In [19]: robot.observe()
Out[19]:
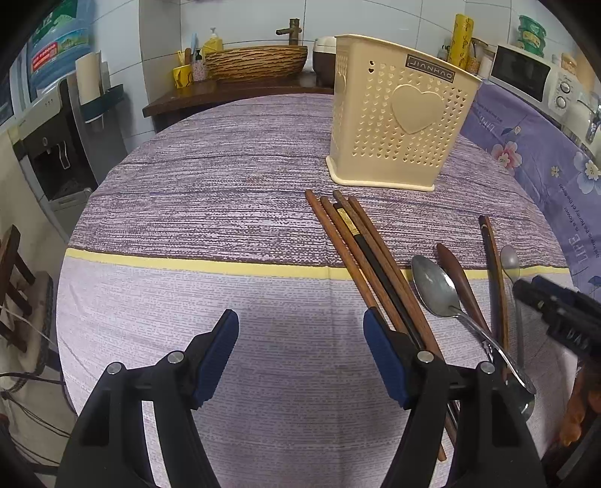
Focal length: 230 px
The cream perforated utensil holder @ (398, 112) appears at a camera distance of 16 centimeters.
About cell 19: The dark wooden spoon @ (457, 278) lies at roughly 15 centimeters from the camera.
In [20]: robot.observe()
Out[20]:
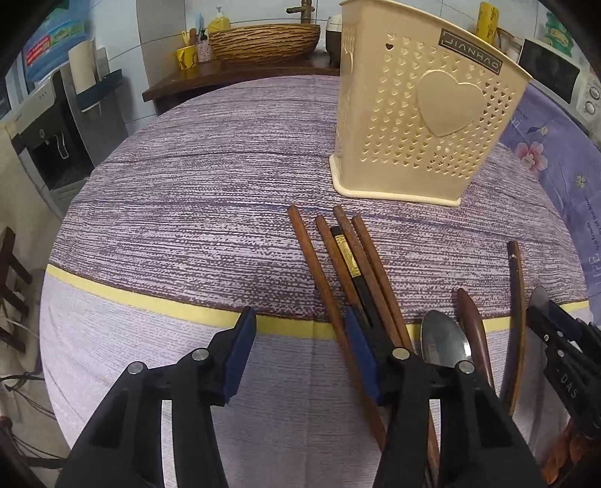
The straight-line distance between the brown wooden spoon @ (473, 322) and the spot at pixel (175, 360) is 19 centimeters.
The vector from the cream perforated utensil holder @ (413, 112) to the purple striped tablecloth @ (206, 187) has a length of 17 centimeters.
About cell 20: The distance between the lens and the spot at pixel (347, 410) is 10 centimeters.
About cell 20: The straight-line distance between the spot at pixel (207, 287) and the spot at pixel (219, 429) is 9 centimeters.
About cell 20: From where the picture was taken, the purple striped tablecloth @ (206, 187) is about 19 centimeters away.
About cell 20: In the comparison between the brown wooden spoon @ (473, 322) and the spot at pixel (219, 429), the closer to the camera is the spot at pixel (219, 429).
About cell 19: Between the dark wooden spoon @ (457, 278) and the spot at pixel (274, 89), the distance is 70 centimeters.
